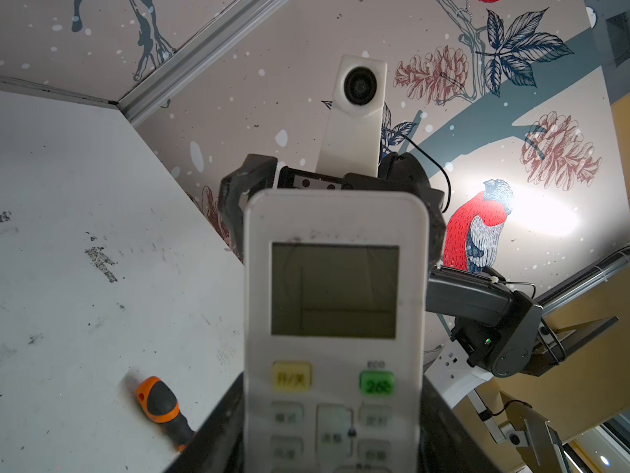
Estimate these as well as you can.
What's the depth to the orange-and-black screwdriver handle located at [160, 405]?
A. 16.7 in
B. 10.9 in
B. 10.9 in
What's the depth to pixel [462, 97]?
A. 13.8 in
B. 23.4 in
B. 23.4 in
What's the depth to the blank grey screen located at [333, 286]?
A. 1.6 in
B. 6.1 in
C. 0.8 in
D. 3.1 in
D. 3.1 in
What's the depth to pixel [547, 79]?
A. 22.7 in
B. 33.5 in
A. 22.7 in
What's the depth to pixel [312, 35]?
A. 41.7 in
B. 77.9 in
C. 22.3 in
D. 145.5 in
C. 22.3 in
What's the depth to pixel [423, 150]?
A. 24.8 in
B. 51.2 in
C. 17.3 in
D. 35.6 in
A. 24.8 in
